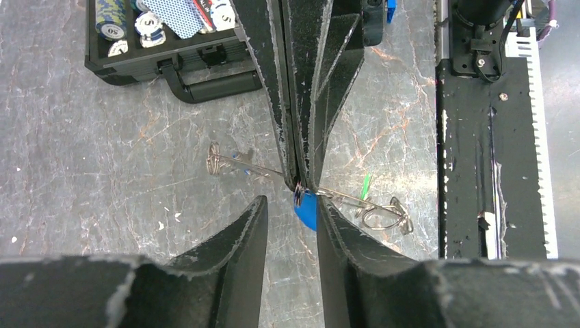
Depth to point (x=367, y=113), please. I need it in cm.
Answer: About 40.1 cm.
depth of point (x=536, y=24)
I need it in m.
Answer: About 0.414 m.
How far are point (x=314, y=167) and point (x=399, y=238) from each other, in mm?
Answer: About 284 mm.
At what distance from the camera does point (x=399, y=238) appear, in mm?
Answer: About 361 mm.
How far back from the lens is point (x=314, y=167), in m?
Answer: About 0.119 m.
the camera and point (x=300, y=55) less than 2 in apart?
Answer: No.
